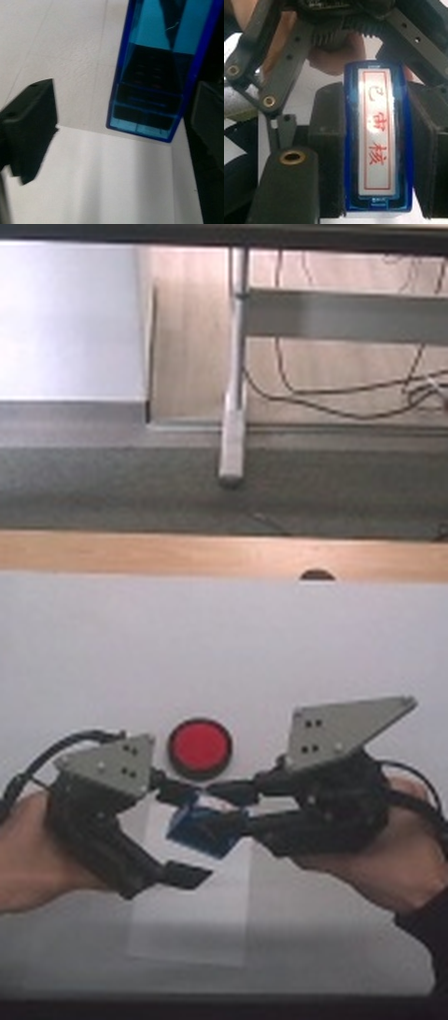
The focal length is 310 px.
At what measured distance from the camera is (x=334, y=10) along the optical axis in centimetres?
14.8

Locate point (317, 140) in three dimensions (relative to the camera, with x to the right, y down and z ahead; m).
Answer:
(-0.004, 0.007, 0.077)

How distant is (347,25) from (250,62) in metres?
0.053

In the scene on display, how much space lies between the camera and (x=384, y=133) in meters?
0.088

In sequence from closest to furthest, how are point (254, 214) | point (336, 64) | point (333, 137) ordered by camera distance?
point (254, 214)
point (333, 137)
point (336, 64)

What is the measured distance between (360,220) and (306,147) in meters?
0.190

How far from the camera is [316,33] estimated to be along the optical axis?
15.2 centimetres

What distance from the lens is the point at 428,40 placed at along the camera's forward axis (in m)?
0.152

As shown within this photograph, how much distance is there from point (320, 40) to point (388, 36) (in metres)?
0.035

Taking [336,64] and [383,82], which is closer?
[383,82]

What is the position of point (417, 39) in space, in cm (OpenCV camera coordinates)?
(4.1, -3.7, 15.3)

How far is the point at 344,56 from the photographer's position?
19.1cm

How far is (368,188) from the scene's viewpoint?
8.5 centimetres

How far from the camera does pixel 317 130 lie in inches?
3.06

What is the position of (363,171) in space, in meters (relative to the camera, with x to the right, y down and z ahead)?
(0.008, 0.016, 0.086)

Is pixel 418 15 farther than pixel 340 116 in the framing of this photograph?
Yes

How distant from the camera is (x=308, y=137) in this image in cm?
7.7

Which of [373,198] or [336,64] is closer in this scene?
[373,198]

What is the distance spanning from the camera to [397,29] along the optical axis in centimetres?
15.1

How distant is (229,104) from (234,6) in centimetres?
115.1

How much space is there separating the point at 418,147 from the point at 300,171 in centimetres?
3.4

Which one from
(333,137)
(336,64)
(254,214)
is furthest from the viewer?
(336,64)

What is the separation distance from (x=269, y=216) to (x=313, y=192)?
10mm
